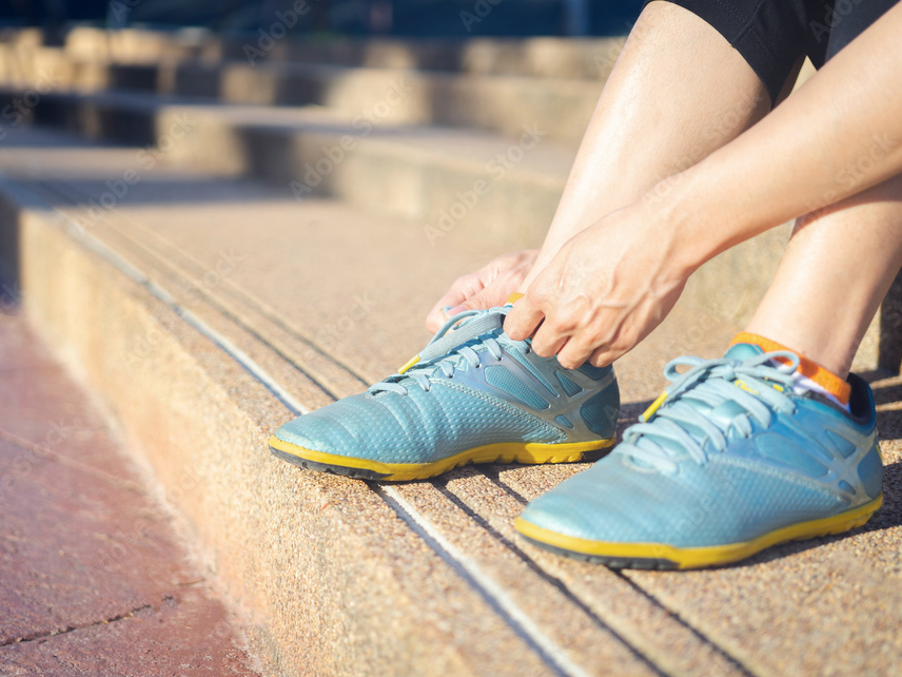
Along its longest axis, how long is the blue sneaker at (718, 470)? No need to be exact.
The maximum extent of the blue sneaker at (718, 470) is roughly 26 cm.
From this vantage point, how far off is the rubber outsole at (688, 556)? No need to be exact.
From the viewpoint of this photo, the rubber outsole at (688, 556) is 84 cm away.
